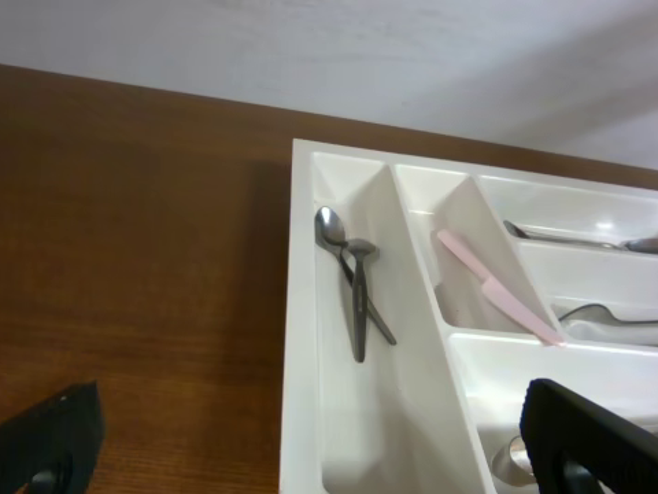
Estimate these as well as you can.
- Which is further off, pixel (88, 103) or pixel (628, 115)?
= pixel (628, 115)
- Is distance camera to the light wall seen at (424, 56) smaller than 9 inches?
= no
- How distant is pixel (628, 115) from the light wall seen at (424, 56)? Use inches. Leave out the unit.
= 11.6
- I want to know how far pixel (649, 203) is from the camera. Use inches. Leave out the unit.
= 18.1
